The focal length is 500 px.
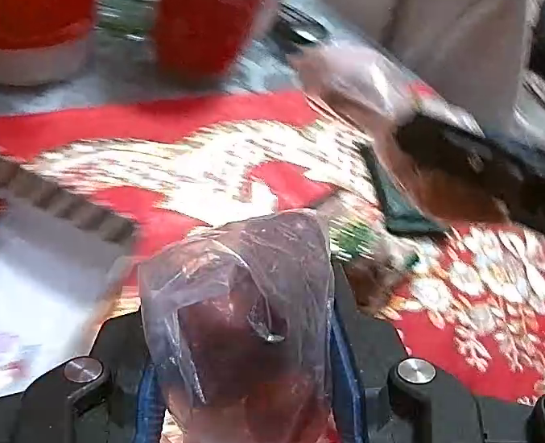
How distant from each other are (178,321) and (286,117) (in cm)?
31.7

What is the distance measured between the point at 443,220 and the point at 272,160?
162 mm

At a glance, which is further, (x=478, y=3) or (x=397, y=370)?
(x=478, y=3)

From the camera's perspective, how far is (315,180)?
1.102 ft

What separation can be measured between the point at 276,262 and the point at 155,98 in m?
0.284

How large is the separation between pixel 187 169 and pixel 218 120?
0.066 metres

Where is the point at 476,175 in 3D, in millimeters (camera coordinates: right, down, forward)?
(75, -15, 171)

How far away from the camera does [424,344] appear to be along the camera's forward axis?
0.260m

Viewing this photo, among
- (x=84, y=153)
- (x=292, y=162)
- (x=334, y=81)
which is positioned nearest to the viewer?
(x=334, y=81)

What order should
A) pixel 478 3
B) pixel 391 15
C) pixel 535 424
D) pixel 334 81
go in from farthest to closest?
pixel 391 15 → pixel 478 3 → pixel 334 81 → pixel 535 424

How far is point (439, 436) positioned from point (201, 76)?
346 millimetres

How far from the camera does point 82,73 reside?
347 millimetres

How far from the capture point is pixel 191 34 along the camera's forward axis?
1.116ft

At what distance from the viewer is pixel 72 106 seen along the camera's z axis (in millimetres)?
315

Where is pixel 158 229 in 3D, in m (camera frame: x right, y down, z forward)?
(-0.060, 0.005, 0.258)

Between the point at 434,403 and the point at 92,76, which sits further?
the point at 92,76

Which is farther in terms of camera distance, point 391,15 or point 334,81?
point 391,15

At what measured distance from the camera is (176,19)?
1.098 ft

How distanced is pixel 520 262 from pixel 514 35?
30.2cm

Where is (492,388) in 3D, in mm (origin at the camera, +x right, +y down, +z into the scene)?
(124, 97, 251)

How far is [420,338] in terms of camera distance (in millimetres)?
262

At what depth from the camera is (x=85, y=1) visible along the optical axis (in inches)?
12.00

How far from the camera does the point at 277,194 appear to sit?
0.311m
